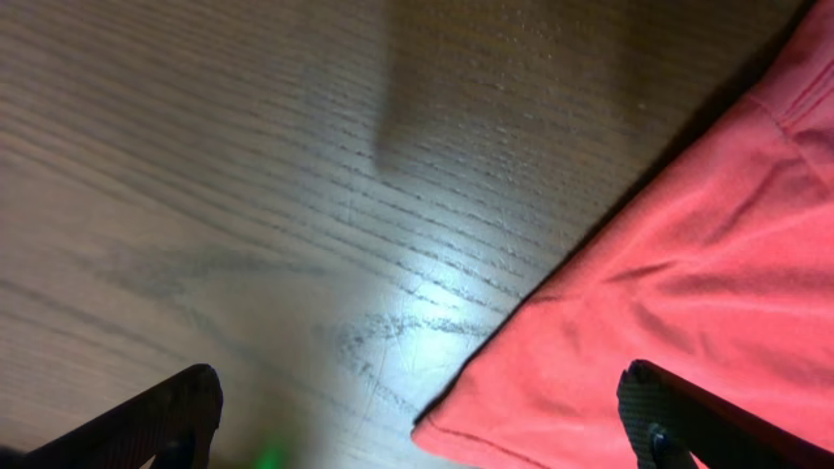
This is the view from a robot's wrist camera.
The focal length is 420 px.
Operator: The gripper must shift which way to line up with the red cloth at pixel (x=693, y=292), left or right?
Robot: Right
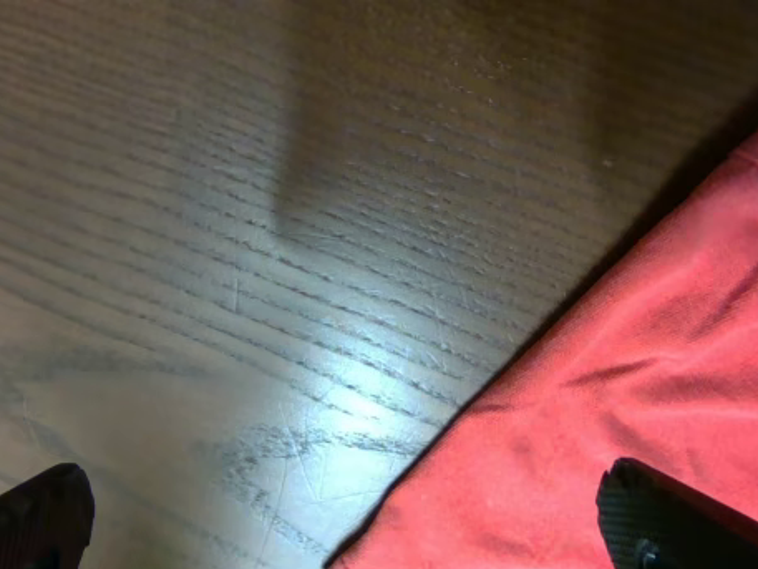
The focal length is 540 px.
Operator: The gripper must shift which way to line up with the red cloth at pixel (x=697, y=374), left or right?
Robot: Right
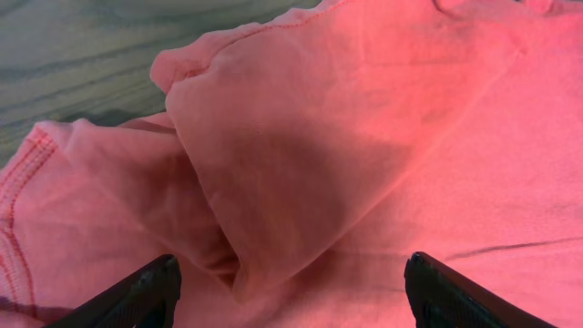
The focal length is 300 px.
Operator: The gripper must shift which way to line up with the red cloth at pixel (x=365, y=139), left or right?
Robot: Right
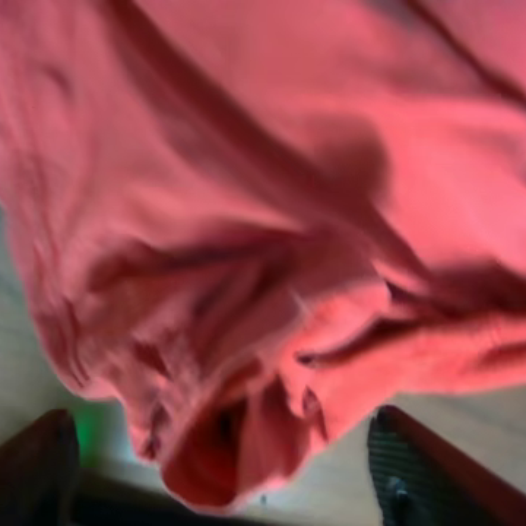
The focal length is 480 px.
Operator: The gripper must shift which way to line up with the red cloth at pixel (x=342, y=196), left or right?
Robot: Right
